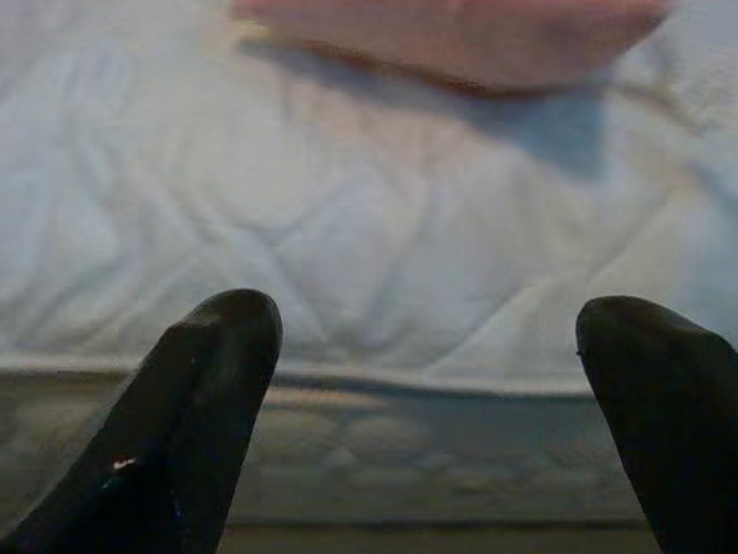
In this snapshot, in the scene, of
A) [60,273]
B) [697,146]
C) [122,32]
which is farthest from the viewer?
[122,32]

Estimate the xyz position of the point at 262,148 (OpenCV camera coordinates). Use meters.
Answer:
(-0.067, -0.081, 0.327)

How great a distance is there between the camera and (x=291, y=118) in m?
0.34

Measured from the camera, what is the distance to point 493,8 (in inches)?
10.81

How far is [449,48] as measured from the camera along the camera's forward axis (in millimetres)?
307

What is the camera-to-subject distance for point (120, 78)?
365 millimetres

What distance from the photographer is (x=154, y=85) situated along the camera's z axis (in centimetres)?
36.1

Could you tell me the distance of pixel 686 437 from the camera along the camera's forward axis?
2.72 inches

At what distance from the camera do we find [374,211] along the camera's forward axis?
0.30 meters

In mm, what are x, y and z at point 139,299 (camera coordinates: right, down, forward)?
(-127, 12, 292)

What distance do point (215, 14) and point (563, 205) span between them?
32.1 centimetres

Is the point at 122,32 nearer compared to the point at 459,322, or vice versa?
the point at 459,322

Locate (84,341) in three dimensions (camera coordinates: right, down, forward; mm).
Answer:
(-158, 36, 294)

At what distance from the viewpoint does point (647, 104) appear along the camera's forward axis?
370 millimetres

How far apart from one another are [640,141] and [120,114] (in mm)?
348

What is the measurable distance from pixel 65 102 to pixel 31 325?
15.3cm

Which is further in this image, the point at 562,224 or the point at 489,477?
the point at 489,477

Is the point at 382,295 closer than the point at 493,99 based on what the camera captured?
Yes

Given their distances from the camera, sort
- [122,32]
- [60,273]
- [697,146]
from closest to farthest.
[60,273] → [697,146] → [122,32]

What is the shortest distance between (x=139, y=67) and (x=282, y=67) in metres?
0.10

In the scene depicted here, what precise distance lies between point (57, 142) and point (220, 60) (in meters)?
0.13

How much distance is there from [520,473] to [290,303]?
9.05 inches

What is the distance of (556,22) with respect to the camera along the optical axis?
0.856 feet
